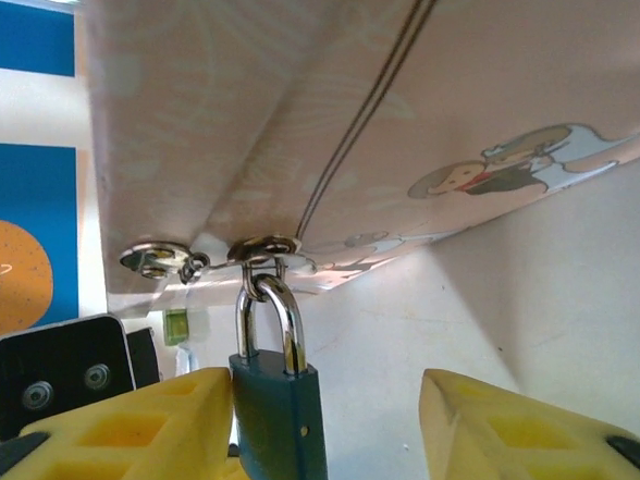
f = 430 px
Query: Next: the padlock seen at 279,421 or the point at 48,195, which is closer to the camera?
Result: padlock seen at 279,421
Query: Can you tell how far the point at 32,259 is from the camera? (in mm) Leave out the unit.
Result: 596
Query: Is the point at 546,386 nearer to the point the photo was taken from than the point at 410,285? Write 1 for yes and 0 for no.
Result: 1
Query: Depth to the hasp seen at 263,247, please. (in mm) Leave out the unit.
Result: 82
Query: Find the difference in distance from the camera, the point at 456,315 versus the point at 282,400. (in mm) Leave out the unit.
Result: 33
